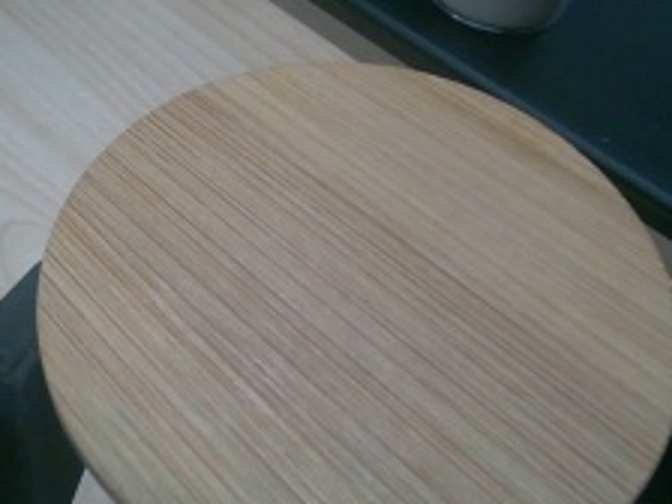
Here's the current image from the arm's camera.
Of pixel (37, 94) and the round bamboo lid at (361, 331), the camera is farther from pixel (37, 94).
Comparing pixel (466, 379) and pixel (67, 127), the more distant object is pixel (67, 127).
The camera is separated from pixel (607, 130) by 9 inches.
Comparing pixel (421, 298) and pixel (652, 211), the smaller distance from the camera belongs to pixel (421, 298).
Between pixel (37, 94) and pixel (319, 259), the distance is 7 inches.
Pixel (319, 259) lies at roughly 3 inches from the camera.
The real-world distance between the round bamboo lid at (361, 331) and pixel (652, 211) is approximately 6 inches.
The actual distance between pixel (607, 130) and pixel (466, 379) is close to 7 inches.
